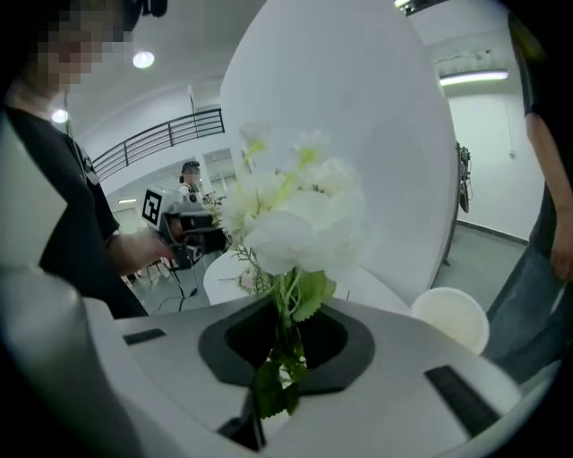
1. How far into the scene is pixel x=372, y=258, counting from the camera?
408 millimeters
2. How far into the scene is pixel x=362, y=268, counting from the camera?
447 millimeters
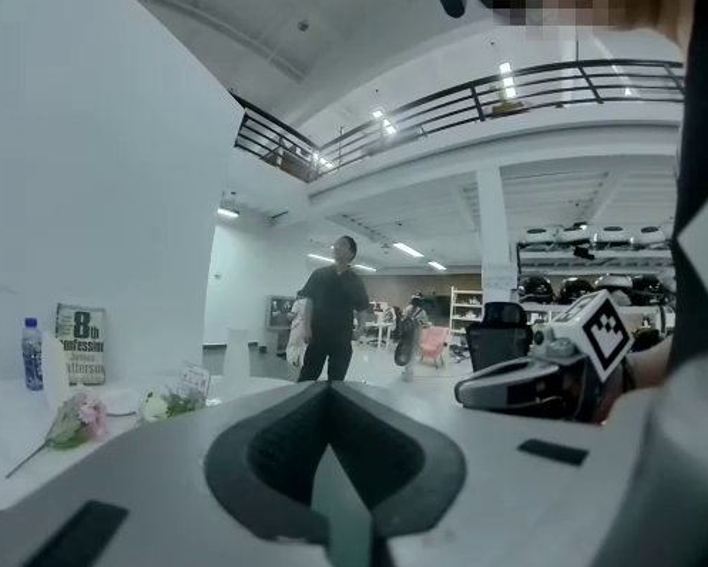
3. How far into the scene is pixel x=381, y=395, counting from the camera?
95 millimeters
4. How far into the scene is pixel x=385, y=84, counting from the camera?
3123 millimeters
